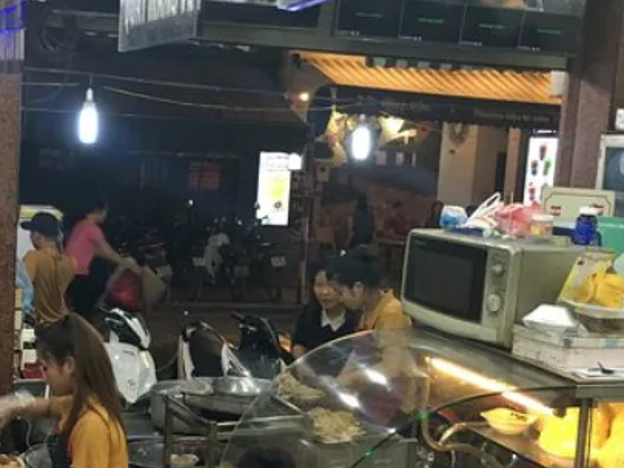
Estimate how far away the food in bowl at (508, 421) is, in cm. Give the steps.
Edges: (481, 414), (531, 427)
Physical size ~ 19.4 cm
Size in the image = sqrt((531 - 481)**2 + (427 - 414)**2) = 52 px
Focal length ~ 1040 px
Distance from the camera = focal length * physical size / size in the image = 1040 * 19.4 / 52 = 388.0 cm
